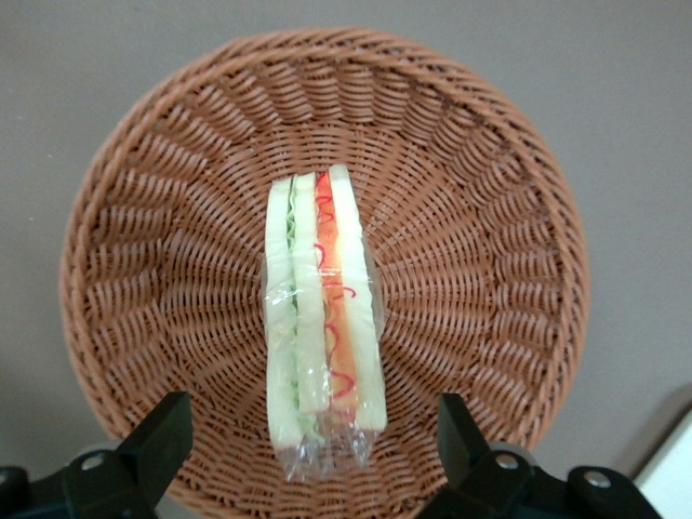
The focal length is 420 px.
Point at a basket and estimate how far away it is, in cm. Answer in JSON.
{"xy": [471, 226], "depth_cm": 26.9}
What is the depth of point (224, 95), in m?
0.229
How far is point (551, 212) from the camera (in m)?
0.223
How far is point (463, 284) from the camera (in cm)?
27.1
